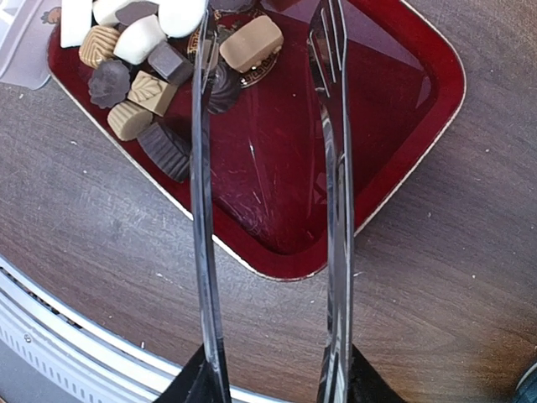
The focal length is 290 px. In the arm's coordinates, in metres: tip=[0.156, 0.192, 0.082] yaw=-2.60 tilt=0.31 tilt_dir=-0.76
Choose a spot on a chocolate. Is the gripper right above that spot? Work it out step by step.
Chocolate: at (163, 146)
Where the gripper would land: (287, 275)
Gap right in the picture ≈ -0.061 m
Gap up in the picture ≈ 0.077 m
Picture right, in the arm's axes = (cos(yaw), sin(yaw)) = (cos(-2.60), sin(-2.60)) = (-0.857, -0.516)
Picture up, in the arm's axes = (-sin(yaw), cos(yaw)) = (0.516, -0.857)
Move = gap right × picture right + gap up × picture up = -0.061 × (-0.857, -0.516) + 0.077 × (0.516, -0.857) = (0.092, -0.035) m
Target = tip + move = (0.156, 0.192) + (0.092, -0.035) = (0.248, 0.157) m
Length of the move = √(0.092² + (-0.035)²) = 0.098 m
Lined up (within 0.02 m)? 0.098 ≥ 0.02, so no
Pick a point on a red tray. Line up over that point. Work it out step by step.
Red tray: at (407, 86)
Where the gripper would land: (287, 275)
Gap right in the picture ≈ 0.073 m
Gap up in the picture ≈ 0.113 m
Picture right, in the arm's axes = (cos(yaw), sin(yaw)) = (cos(-2.60), sin(-2.60)) = (-0.857, -0.516)
Picture up, in the arm's axes = (-sin(yaw), cos(yaw)) = (0.516, -0.857)
Move = gap right × picture right + gap up × picture up = 0.073 × (-0.857, -0.516) + 0.113 × (0.516, -0.857) = (-0.004, -0.135) m
Target = tip + move = (0.156, 0.192) + (-0.004, -0.135) = (0.152, 0.057) m
Length of the move = √((-0.004)² + (-0.135)²) = 0.135 m
Lined up before the move (within 0.02 m)? 0.135 ≥ 0.02, so no
